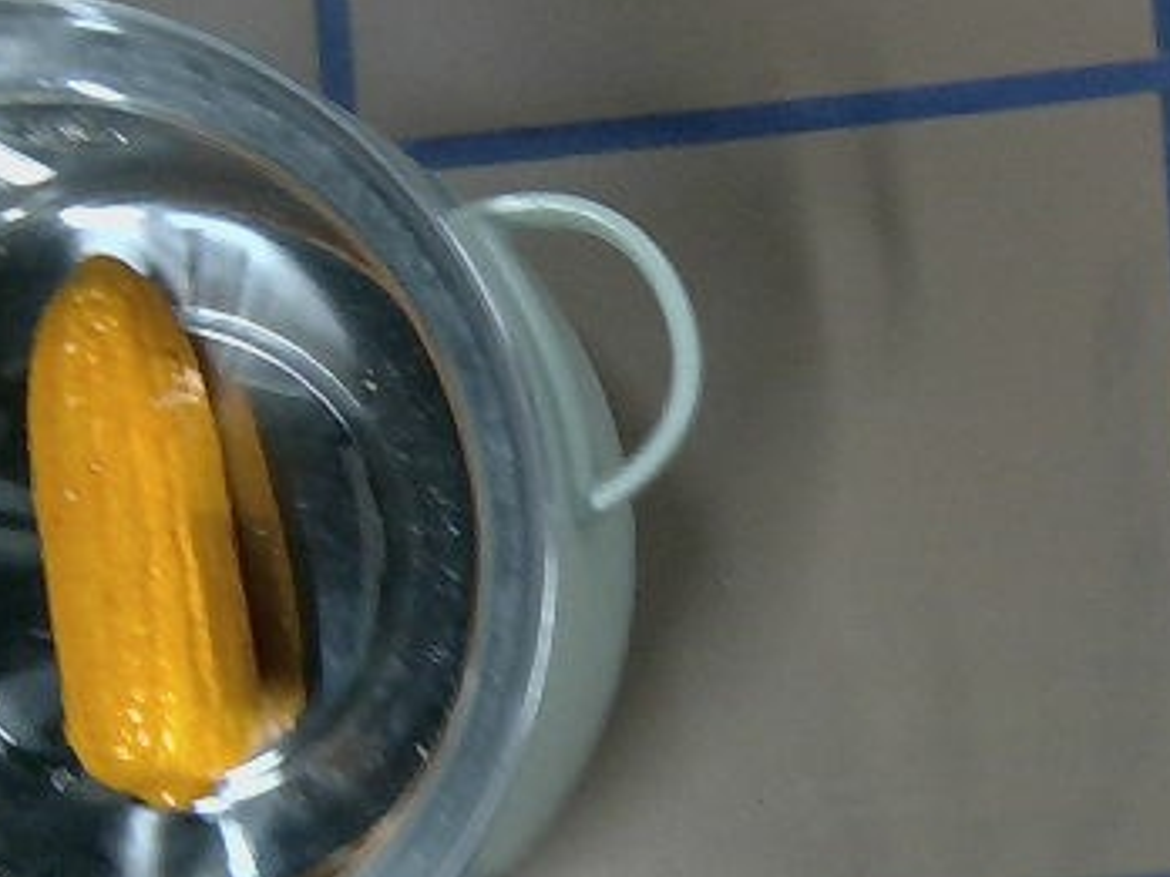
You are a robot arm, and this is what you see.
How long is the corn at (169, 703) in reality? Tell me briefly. Probably 13 cm.
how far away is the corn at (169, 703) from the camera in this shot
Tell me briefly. Roughly 37 cm.
